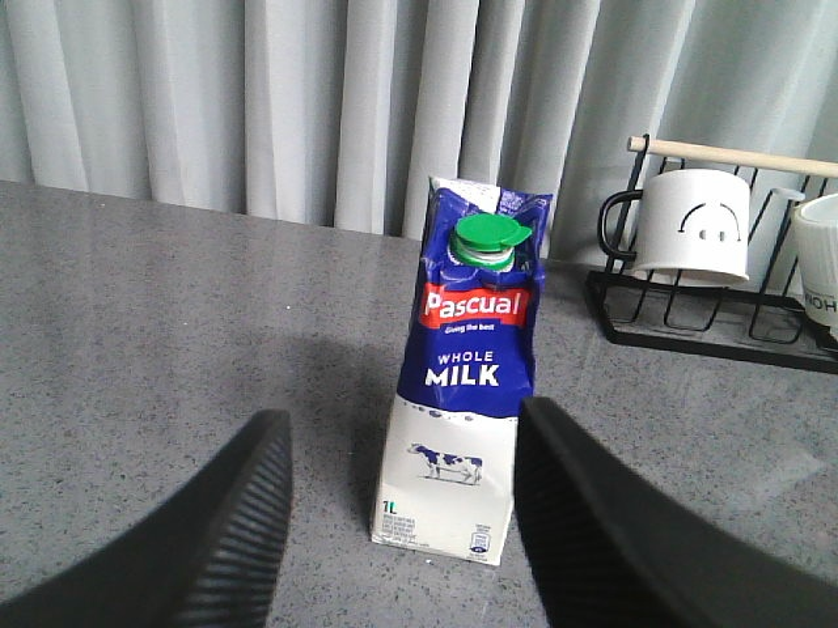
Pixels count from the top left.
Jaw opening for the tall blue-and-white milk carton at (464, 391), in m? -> 0.064 meters
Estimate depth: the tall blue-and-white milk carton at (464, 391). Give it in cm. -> 31.0 centimeters
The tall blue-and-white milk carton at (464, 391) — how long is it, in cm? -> 20.5 centimeters
